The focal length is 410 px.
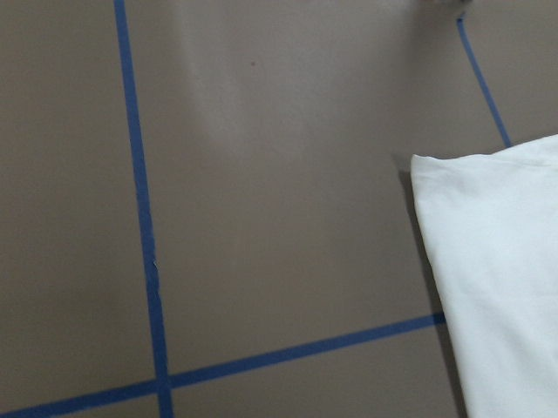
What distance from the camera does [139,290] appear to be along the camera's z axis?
1.029 ft

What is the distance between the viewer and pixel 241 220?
0.352 meters

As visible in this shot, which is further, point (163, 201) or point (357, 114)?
point (357, 114)

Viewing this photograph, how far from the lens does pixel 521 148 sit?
460 millimetres

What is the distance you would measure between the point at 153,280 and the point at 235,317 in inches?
2.81

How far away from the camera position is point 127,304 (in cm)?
30.8

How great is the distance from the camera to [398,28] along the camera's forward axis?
480mm

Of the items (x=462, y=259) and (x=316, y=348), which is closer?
(x=316, y=348)

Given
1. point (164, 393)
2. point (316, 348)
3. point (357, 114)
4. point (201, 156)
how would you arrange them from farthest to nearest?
point (357, 114) → point (201, 156) → point (316, 348) → point (164, 393)

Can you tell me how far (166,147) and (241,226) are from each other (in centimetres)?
9.8

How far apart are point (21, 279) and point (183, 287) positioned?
11.7cm

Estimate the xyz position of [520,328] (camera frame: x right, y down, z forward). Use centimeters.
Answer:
(21.9, 10.7, 36.8)

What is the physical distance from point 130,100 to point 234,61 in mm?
111

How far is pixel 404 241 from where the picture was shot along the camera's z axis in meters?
0.382

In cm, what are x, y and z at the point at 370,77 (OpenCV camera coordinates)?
(9.9, -14.6, 44.4)

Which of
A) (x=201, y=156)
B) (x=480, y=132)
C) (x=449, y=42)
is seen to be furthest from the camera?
(x=449, y=42)

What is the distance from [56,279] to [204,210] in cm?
12.4

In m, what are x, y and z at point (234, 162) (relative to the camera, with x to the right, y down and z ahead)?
(-0.041, -0.045, 0.371)

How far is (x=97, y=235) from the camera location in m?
0.321

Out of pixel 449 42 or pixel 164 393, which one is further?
pixel 449 42

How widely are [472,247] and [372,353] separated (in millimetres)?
148

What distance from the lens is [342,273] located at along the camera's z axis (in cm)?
35.6

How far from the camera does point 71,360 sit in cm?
28.6
